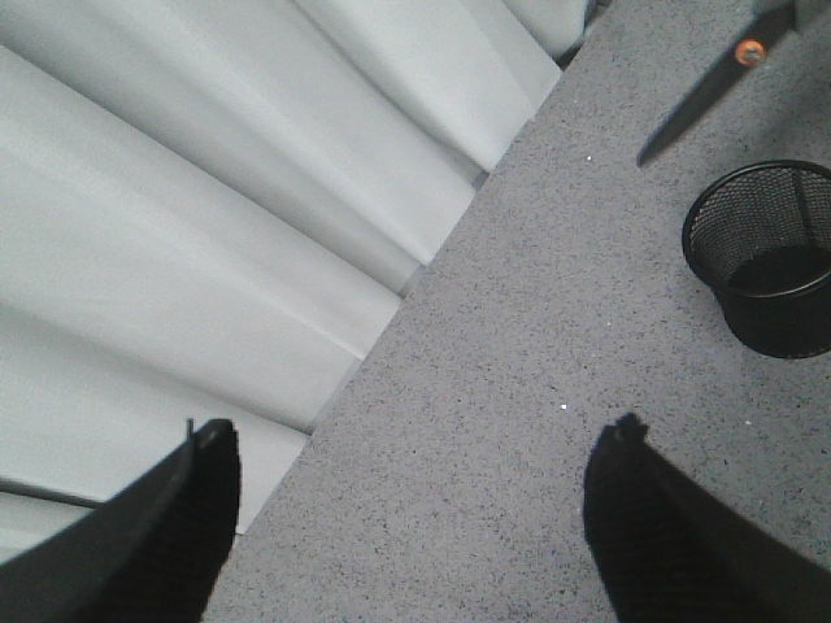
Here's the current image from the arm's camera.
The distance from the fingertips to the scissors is 0.263 meters.
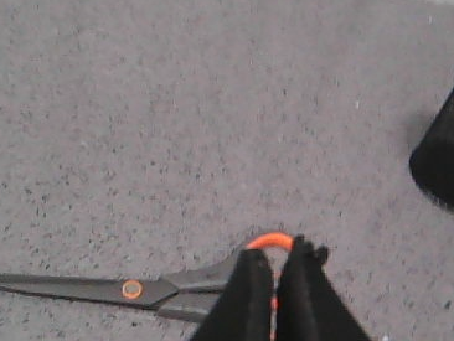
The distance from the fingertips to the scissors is 0.254 meters.
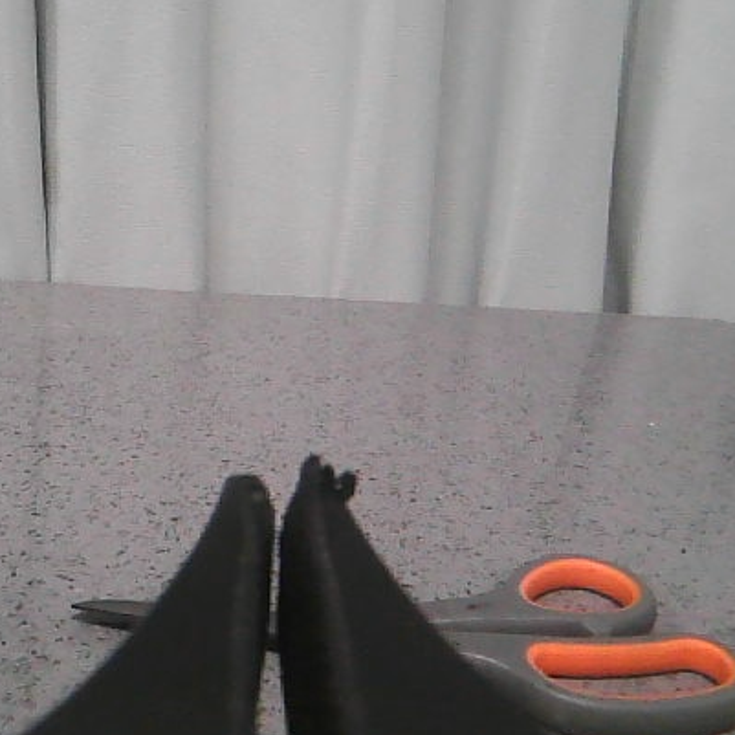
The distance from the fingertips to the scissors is 0.190 meters.
